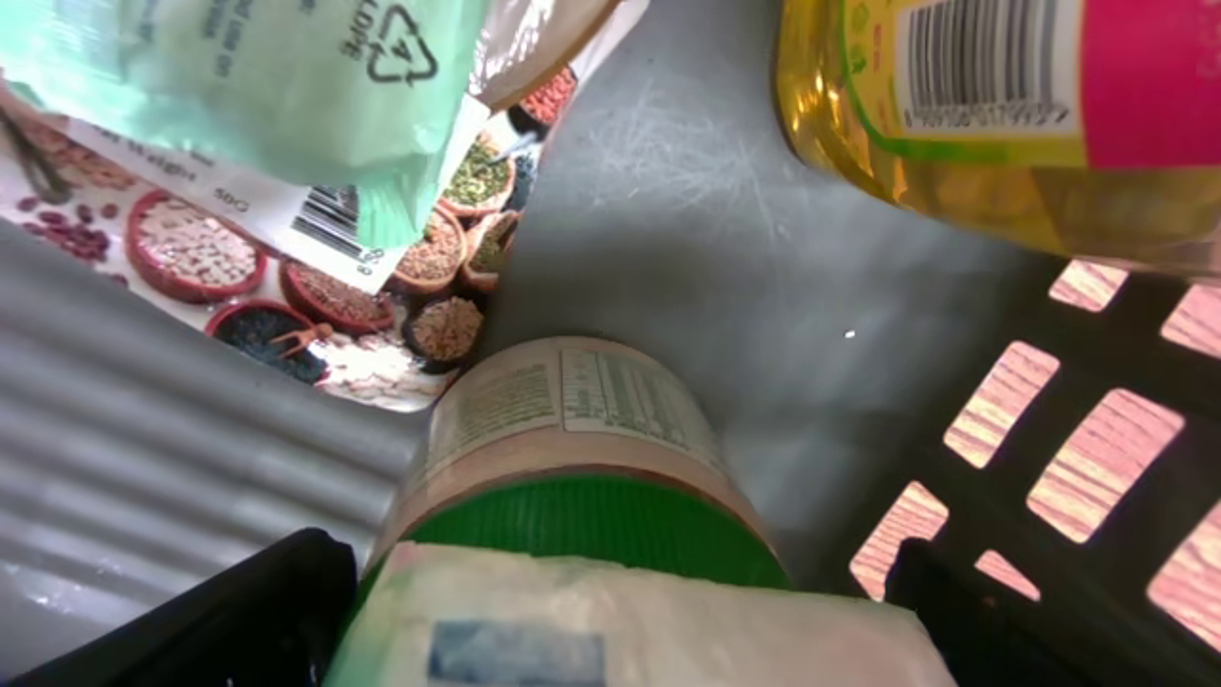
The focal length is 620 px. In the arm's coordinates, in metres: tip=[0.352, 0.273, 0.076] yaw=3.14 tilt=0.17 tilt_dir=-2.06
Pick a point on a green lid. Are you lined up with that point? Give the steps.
Green lid: pixel (571, 520)
Going straight down, the gripper lands at: (590, 418)
Gap right in the picture ~ -0.005 m
Gap up in the picture ~ 0.016 m (measured parallel to the ground, though from here the point appears below the landing spot)
Picture right, in the arm's axes = (cos(yaw), sin(yaw)) = (cos(3.14), sin(3.14)) = (-1.000, 0.002)
Picture up, in the arm's axes = (-sin(yaw), cos(yaw)) = (-0.002, -1.000)
Move = gap right * picture right + gap up * picture up = -0.005 * (-1.000, 0.002) + 0.016 * (-0.002, -1.000) = (0.005, -0.016) m
Target = tip + move = (0.352, 0.273) + (0.005, -0.016) = (0.357, 0.257) m
Length of the move = sqrt(0.005**2 + (-0.016)**2) = 0.017 m
Lined up (within 0.02 m)? 0.017 < 0.02, so yes
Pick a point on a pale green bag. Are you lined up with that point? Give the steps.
Pale green bag: pixel (250, 77)
Going straight down, the gripper lands at: (590, 418)
Gap right in the picture ~ -0.044 m
Gap up in the picture ~ 0.069 m
Picture right, in the arm's axes = (cos(yaw), sin(yaw)) = (cos(3.14), sin(3.14)) = (-1.000, 0.002)
Picture up, in the arm's axes = (-sin(yaw), cos(yaw)) = (-0.002, -1.000)
Move = gap right * picture right + gap up * picture up = -0.044 * (-1.000, 0.002) + 0.069 * (-0.002, -1.000) = (0.044, -0.069) m
Target = tip + move = (0.352, 0.273) + (0.044, -0.069) = (0.396, 0.204) m
Length of the move = sqrt(0.044**2 + (-0.069)**2) = 0.082 m
Lined up (within 0.02 m)? 0.082 >= 0.02, so no
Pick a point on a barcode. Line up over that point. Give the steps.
Barcode: pixel (993, 105)
Going straight down, the gripper lands at: (590, 418)
Gap right in the picture ~ 0.042 m
Gap up in the picture ~ 0.066 m
Picture right, in the arm's axes = (cos(yaw), sin(yaw)) = (cos(3.14), sin(3.14)) = (-1.000, 0.002)
Picture up, in the arm's axes = (-sin(yaw), cos(yaw)) = (-0.002, -1.000)
Move = gap right * picture right + gap up * picture up = 0.042 * (-1.000, 0.002) + 0.066 * (-0.002, -1.000) = (-0.042, -0.066) m
Target = tip + move = (0.352, 0.273) + (-0.042, -0.066) = (0.310, 0.207) m
Length of the move = sqrt((-0.042)**2 + (-0.066)**2) = 0.078 m
Lined up before moving (within 0.02 m)? 0.078 >= 0.02, so no
